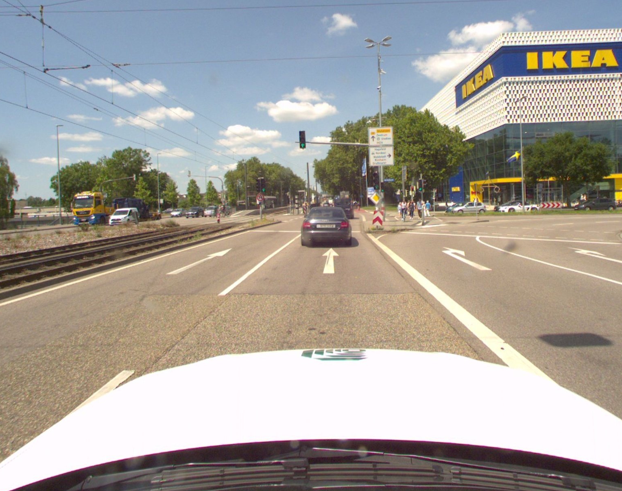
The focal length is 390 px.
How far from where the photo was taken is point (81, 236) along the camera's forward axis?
918 inches

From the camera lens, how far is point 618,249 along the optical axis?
1247 cm

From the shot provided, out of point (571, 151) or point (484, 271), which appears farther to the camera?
point (571, 151)

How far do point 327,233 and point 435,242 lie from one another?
14.8ft

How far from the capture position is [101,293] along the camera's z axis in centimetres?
718

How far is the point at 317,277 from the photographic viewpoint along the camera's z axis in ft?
26.7

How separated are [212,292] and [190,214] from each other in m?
55.7

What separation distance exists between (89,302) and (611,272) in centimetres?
995

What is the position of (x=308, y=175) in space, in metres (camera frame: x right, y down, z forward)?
(-0.30, -12.97, 72.75)

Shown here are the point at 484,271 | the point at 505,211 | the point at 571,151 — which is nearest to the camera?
the point at 484,271

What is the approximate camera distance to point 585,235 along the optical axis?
18.3 metres

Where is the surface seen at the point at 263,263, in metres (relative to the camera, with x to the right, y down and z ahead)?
(-1.18, 0.43, 10.21)

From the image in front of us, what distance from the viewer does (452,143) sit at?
61.7 meters

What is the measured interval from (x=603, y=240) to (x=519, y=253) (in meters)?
7.30

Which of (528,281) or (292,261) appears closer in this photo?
(528,281)

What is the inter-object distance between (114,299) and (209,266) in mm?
3430

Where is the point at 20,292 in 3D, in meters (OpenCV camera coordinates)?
(-5.09, 0.78, 7.35)

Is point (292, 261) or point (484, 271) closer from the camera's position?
point (484, 271)

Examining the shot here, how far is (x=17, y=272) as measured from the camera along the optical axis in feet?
37.2

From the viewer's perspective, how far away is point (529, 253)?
1150 cm

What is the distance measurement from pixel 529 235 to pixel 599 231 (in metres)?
6.15

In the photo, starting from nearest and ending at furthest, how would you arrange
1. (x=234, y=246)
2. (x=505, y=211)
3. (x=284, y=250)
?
(x=284, y=250)
(x=234, y=246)
(x=505, y=211)

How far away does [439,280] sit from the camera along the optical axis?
754 centimetres
